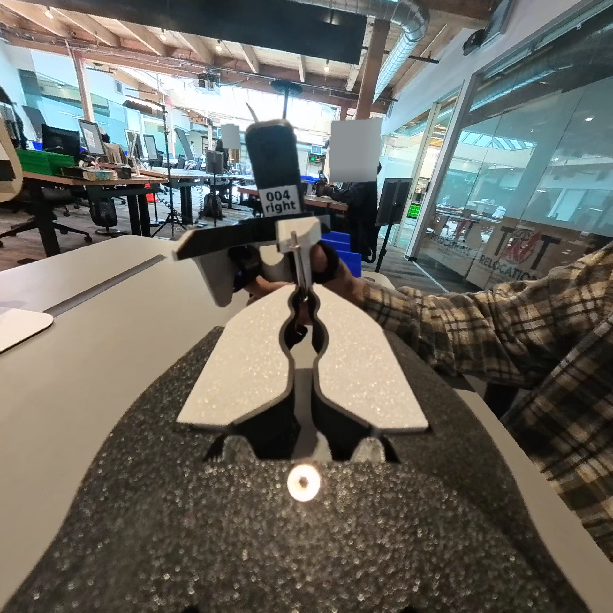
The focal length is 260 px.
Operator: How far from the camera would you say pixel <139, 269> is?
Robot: around 0.53 m
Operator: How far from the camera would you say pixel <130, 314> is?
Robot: around 0.38 m
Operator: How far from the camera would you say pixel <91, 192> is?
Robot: around 1.88 m
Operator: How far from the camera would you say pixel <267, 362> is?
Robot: around 0.08 m
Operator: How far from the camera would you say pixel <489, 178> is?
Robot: around 2.74 m
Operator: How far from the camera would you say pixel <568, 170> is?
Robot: around 1.93 m
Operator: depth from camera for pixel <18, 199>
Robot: around 2.04 m
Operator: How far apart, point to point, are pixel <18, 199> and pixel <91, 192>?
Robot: around 0.72 m
